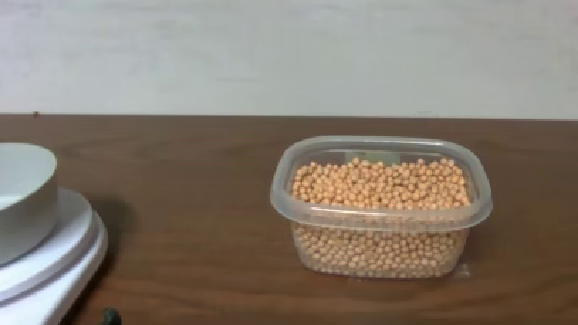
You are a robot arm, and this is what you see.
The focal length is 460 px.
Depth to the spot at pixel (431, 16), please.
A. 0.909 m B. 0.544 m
B. 0.544 m
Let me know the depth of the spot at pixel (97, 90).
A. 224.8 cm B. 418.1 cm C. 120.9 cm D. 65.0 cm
D. 65.0 cm
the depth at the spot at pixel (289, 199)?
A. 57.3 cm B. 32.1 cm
B. 32.1 cm
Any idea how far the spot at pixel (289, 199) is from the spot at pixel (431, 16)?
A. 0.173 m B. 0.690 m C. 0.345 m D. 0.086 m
C. 0.345 m
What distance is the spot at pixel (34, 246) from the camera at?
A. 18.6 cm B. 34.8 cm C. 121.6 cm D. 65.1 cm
B. 34.8 cm
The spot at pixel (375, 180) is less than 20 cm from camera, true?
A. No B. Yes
A. No
